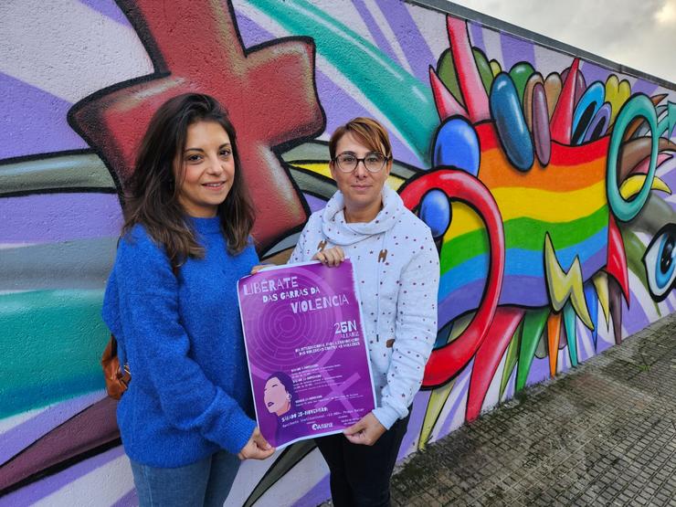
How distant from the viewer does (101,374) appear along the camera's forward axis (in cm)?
172

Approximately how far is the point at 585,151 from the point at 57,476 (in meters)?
4.13

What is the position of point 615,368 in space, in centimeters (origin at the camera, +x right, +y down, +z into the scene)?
(269, 112, 399)

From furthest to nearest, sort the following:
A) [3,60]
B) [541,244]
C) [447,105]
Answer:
[541,244], [447,105], [3,60]

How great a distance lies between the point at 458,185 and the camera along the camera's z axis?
8.86ft

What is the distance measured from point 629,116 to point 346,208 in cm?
367

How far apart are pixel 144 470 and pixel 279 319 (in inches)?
24.3

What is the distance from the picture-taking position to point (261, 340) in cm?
135

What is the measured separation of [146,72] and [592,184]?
11.9ft

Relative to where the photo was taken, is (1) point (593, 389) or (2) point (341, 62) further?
(1) point (593, 389)

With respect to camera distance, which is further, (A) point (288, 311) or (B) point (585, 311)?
(B) point (585, 311)

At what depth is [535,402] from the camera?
341 cm

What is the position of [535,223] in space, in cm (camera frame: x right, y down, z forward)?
(156, -24, 324)

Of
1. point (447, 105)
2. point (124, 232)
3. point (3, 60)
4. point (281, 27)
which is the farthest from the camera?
point (447, 105)

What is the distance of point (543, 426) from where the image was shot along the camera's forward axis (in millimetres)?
3141

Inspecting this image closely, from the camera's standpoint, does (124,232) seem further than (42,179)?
No

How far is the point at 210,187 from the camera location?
1244 millimetres

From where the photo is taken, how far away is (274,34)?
1.91 metres

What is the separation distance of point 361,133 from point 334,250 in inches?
16.8

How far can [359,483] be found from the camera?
1667 millimetres

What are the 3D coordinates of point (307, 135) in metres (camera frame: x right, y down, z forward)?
(-0.15, -0.60, 2.08)

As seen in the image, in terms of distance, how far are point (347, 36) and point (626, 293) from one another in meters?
4.09

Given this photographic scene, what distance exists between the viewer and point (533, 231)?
10.6 ft
